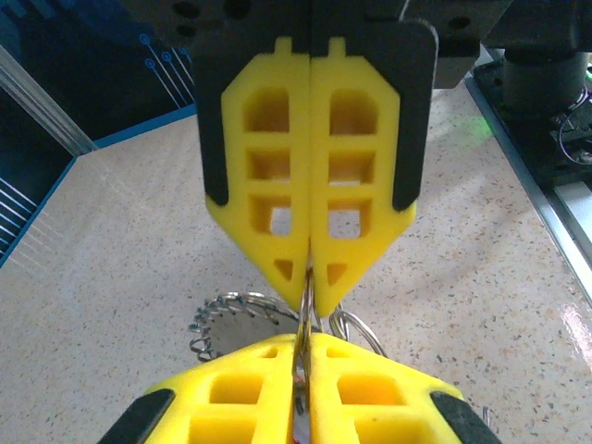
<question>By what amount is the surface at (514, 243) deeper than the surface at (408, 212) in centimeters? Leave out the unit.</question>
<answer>19.0</answer>
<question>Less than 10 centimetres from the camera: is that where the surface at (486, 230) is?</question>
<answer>nope</answer>
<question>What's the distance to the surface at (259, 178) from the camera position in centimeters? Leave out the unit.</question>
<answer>9.0</answer>
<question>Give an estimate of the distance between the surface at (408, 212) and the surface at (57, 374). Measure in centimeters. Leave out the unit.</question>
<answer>41.8</answer>
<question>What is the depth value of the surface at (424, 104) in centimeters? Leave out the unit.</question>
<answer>7.6</answer>
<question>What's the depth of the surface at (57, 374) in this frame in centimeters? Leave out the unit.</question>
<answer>36.2</answer>
